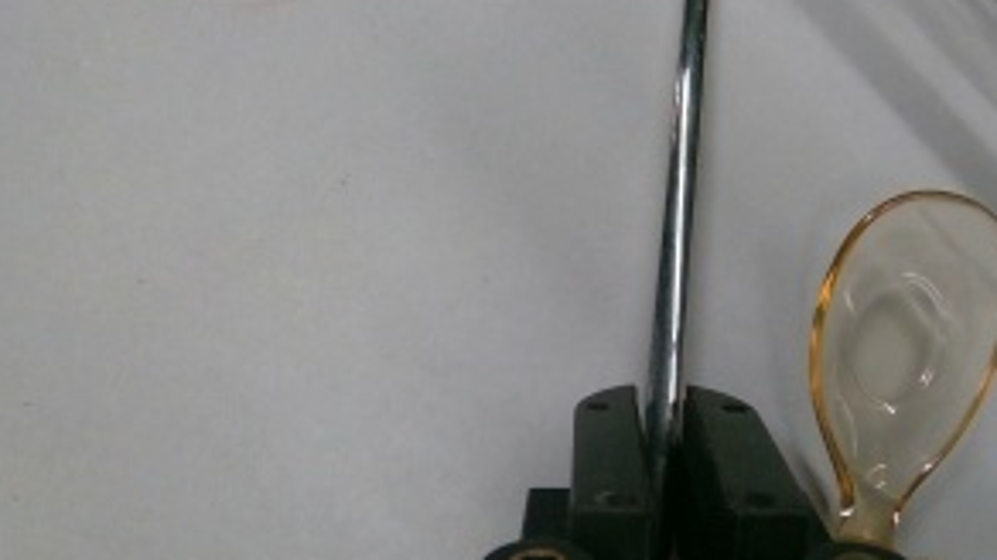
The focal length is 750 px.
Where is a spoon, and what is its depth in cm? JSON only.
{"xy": [916, 288], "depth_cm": 11.8}
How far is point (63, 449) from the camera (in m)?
0.11
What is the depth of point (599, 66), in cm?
12.7
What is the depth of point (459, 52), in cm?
12.7
